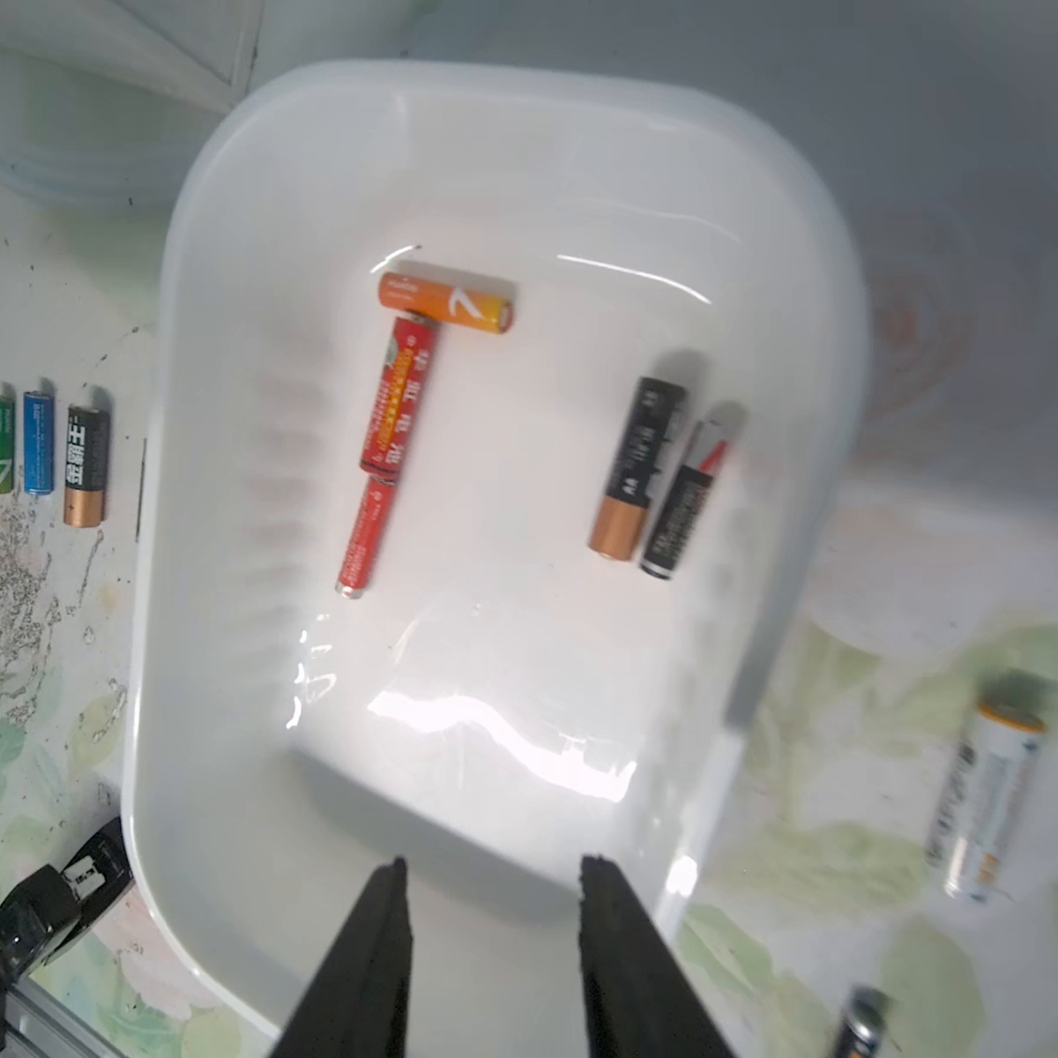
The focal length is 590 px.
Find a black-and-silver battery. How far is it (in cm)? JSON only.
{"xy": [709, 443], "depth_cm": 17.1}
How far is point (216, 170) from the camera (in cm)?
14.4
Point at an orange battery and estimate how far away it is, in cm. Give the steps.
Pixel: (444, 302)
Edge pixels: (379, 288), (511, 317)
Apparent span = sqrt((511 - 379)^2 + (317 - 288)^2) = 135 px
Actual span ≈ 4.4 cm
Depth = focal length * actual span / apparent span = 590 * 4.4 / 135 = 19.2 cm
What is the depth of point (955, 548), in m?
0.155
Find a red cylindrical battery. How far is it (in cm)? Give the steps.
Pixel: (379, 490)
Edge pixels: (348, 596), (383, 479)
Apparent span = sqrt((383 - 348)^2 + (596 - 479)^2) = 122 px
Actual span ≈ 4.3 cm
Depth = focal length * actual span / apparent span = 590 * 4.3 / 122 = 20.8 cm
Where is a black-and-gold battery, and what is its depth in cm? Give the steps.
Pixel: (85, 420)
Edge pixels: (82, 527), (88, 408)
Apparent span = sqrt((88 - 82)^2 + (527 - 408)^2) = 119 px
Actual span ≈ 5.0 cm
Depth = focal length * actual span / apparent span = 590 * 5.0 / 119 = 24.8 cm
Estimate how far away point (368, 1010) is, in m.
0.062
